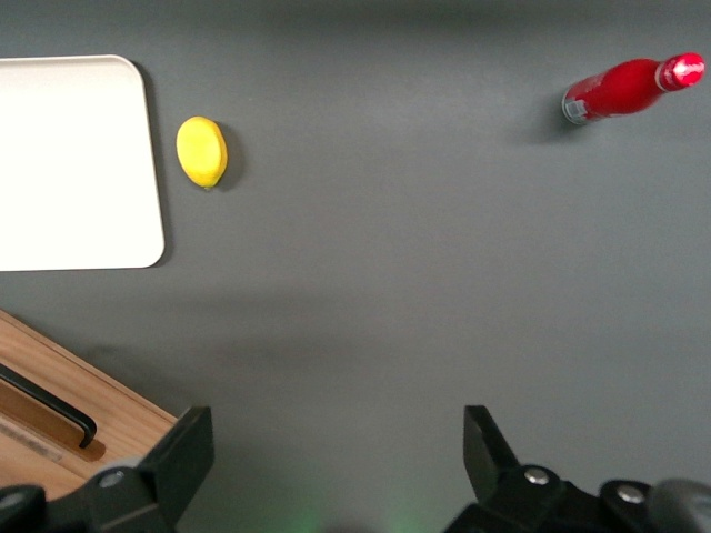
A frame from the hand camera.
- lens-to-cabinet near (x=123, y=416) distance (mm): 578
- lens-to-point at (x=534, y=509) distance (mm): 83
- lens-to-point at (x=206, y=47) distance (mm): 528
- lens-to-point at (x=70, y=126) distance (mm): 548
